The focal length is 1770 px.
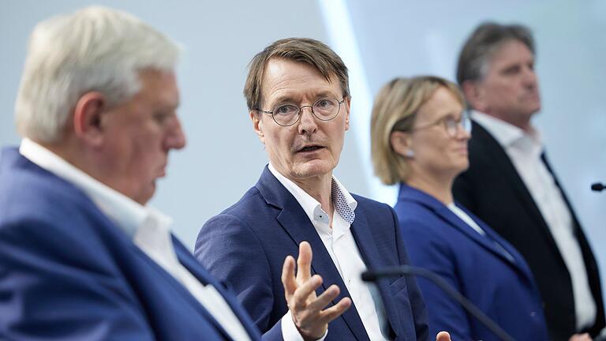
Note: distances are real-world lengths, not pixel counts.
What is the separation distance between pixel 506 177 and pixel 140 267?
13.6 ft

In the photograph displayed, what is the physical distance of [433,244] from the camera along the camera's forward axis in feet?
18.2

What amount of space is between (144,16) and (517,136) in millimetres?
1681

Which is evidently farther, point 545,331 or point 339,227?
point 545,331

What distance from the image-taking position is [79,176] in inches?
109

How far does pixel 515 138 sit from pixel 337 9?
6.30 feet

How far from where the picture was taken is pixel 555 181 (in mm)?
7180

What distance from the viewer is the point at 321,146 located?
4547 millimetres

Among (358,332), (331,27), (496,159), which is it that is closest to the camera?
(358,332)

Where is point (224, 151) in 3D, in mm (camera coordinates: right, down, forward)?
(-347, -82, 7836)

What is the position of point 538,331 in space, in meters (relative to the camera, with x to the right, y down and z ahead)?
(0.75, 0.51, 5.64)

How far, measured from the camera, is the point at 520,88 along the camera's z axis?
7.55 meters

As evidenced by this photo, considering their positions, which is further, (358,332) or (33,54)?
(358,332)

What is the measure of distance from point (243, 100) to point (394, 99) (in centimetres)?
187

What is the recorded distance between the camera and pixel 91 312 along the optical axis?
2.54 metres

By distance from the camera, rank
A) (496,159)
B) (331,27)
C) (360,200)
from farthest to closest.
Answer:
(331,27)
(496,159)
(360,200)

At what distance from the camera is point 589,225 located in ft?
32.9

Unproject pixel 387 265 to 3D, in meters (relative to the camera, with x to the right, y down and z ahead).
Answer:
(0.22, 0.24, 4.55)

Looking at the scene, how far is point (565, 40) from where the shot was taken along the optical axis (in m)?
10.2

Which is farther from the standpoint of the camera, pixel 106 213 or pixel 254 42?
pixel 254 42

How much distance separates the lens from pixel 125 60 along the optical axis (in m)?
2.81

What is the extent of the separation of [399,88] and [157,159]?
128 inches

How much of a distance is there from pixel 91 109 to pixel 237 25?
5288mm
